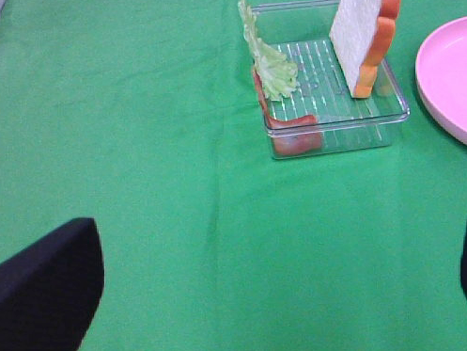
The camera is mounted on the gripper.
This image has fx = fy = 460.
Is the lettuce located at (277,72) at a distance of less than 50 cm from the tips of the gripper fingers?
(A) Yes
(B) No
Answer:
(A)
